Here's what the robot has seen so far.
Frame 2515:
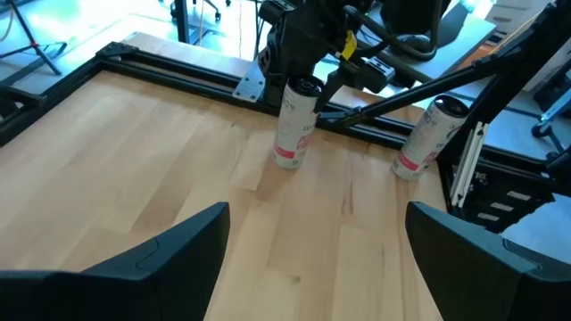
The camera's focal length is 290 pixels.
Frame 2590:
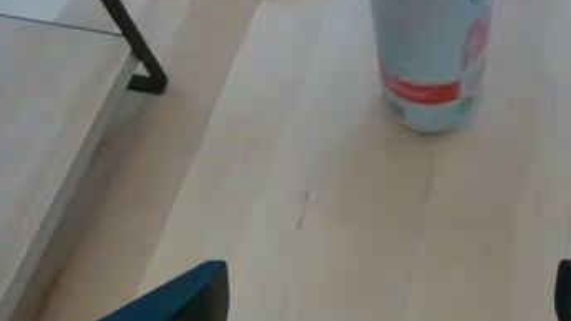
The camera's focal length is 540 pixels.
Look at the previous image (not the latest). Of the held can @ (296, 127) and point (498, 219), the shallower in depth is the held can @ (296, 127).
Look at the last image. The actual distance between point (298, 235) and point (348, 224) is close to 2.8 centimeters.
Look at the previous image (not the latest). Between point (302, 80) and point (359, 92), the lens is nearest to point (302, 80).
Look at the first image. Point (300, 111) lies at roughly 40.6 centimeters from the camera.
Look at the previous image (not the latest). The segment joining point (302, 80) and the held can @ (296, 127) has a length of 6.8 centimeters.
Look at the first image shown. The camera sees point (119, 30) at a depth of 231.0 centimeters.
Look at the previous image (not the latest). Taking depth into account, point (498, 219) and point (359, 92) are 42.8 centimeters apart.
